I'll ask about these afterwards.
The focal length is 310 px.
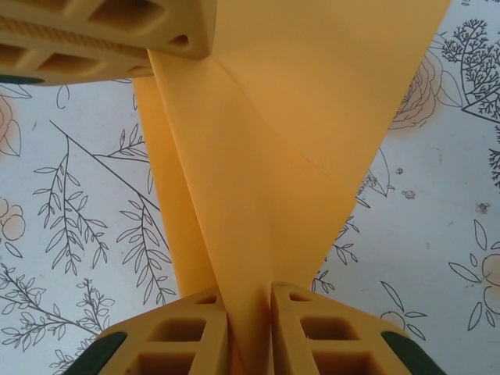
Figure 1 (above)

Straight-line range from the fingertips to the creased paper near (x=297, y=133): 2.2 inches.
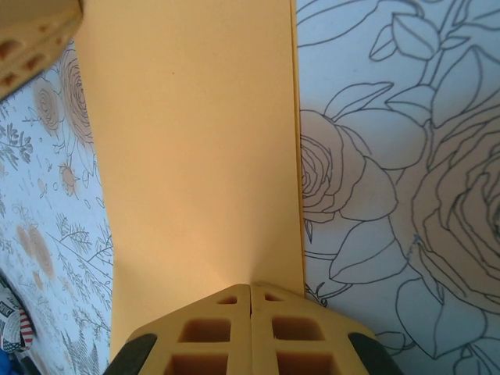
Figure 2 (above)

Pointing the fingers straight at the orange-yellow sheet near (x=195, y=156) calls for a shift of 0.7 inches to the left and 1.6 inches up.
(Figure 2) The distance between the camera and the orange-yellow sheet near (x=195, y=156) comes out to 3.6 inches.
